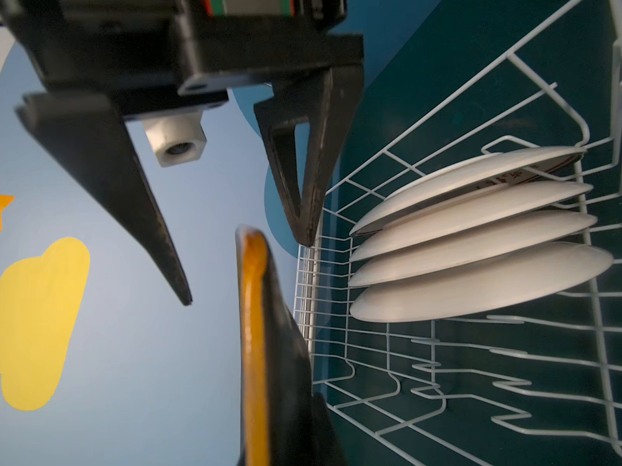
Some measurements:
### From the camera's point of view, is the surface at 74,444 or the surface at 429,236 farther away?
The surface at 74,444

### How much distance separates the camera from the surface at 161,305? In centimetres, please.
Approximately 44.5 cm

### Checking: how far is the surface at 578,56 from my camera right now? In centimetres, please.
Approximately 31.1 cm

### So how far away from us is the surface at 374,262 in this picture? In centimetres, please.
Approximately 23.1 cm

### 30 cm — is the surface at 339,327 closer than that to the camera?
No

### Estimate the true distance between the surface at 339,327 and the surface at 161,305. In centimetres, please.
Approximately 35.0 cm

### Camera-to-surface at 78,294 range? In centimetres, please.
Approximately 39.0 cm

